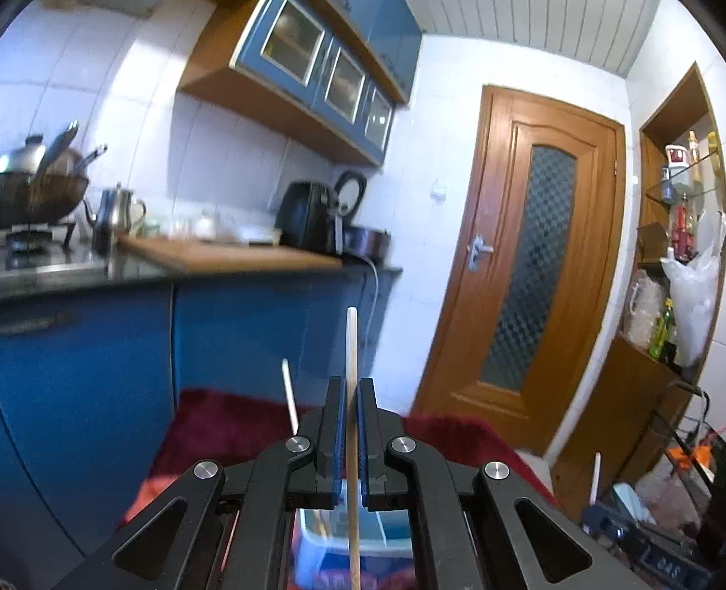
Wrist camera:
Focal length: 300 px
[request] What's the camera depth reading for the surface at (414, 446)? Measure in m.
[reply] about 0.077 m
[request] Tell me which of the surface at (219, 200) and the surface at (341, 163) sits nearer to the lens.
[reply] the surface at (219, 200)
[request] Say which is nearer to the lens: the surface at (283, 330) or the surface at (330, 369).
[reply] the surface at (283, 330)
[request] How far does the surface at (574, 336) lie from the point of view of this shot? Measure in m.
[reply] about 1.233 m
